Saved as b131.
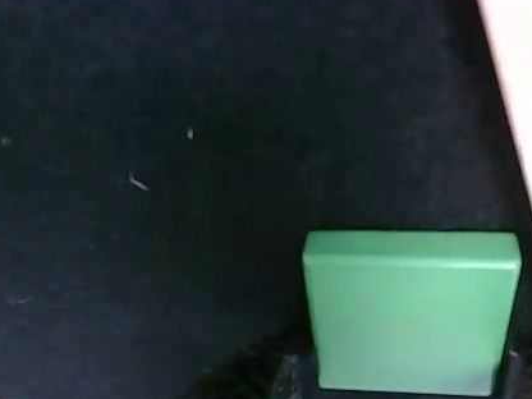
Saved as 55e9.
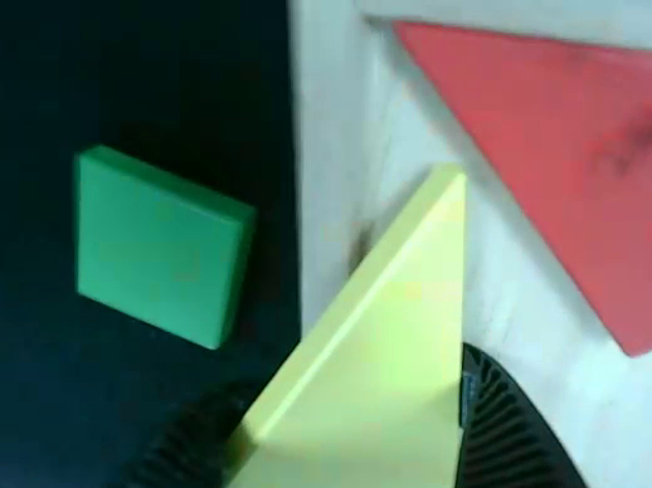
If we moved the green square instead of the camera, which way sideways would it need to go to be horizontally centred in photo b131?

left

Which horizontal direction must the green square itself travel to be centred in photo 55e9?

right

